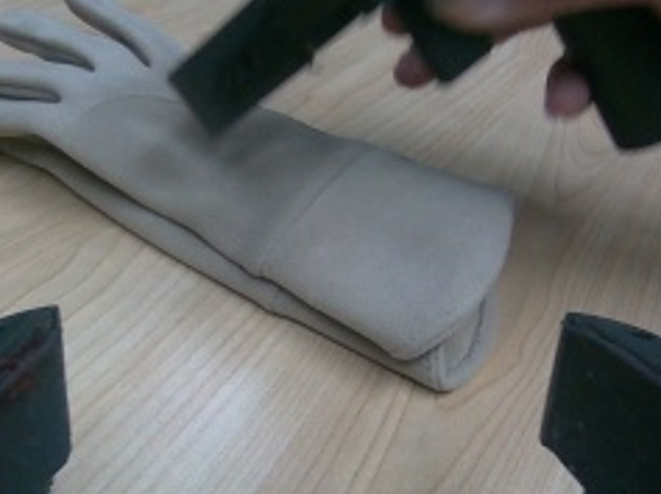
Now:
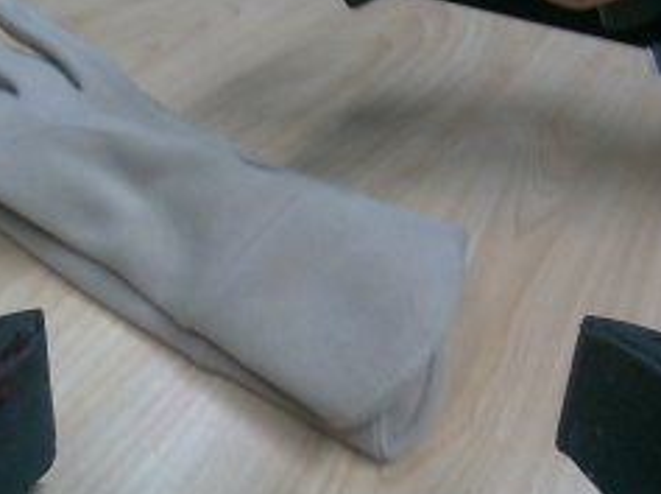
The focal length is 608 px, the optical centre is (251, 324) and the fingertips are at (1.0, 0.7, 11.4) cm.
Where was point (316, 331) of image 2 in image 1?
[377, 274]
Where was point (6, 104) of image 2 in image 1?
[84, 78]
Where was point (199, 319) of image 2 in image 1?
[268, 266]
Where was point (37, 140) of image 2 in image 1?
[114, 109]
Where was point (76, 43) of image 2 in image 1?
[142, 23]
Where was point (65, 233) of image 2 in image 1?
[140, 192]
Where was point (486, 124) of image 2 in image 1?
[524, 103]
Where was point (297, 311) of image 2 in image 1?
[358, 256]
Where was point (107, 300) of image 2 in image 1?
[179, 253]
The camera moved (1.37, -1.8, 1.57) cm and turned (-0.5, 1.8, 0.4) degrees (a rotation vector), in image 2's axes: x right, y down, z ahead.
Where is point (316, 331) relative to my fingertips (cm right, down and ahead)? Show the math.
In image 1: (377, 274)
Lens distortion: small
With the camera's turn undone = (377, 274) rotated by (0.5, -1.8, -0.4) degrees = (357, 268)
Shift in y = 268 - 331 = -63 px
Pixels from centre = 268 - 324 = -56 px
Depth = (focal length * move down - pixels from centre * move ahead) / shift = (608 * (-1.8) - (-56) * 1.57) / (-63) = (-1094.4 - (-87.92)) / (-63) = -1006.48 / (-63) = 16.0 cm
Right of the camera = (x - centre x) * depth / focal length = (316 - 251) * 16.0 / 608 = 1.7 cm
Down from the camera = (y - centre y) * depth / focal length = (331 - 324) * 16.0 / 608 = 0.2 cm
From the fingertips = (right, down, depth) - fingertips = (1.7, 0.2, 16.0) - (1.0, 0.7, 11.4) = (0.7, -0.5, 4.6) cm
Between the fingers? no
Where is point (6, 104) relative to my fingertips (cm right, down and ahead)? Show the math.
In image 1: (84, 78)
Lens distortion: small
With the camera's turn undone = (84, 78) rotated by (0.5, -1.8, -0.4) degrees = (61, 71)
Shift in x = 61 - 6 = 55 px
Pixels from centre = 61 - 251 = -190 px
Depth = (focal length * move right - pixels from centre * move ahead) / shift = (608 * 1.37 - (-190) * 1.57) / 55 = (832.96 - (-298.3)) / 55 = 1131.26 / 55 = 20.6 cm
Right of the camera = (x - centre x) * depth / focal length = (6 - 251) * 20.6 / 608 = -8.3 cm
Down from the camera = (y - centre y) * depth / focal length = (104 - 324) * 20.6 / 608 = -7.5 cm
From the fingertips = (right, down, depth) - fingertips = (-8.3, -7.5, 20.6) - (1.0, 0.7, 11.4) = (-9.3, -8.2, 9.2) cm
Between the fingers? no
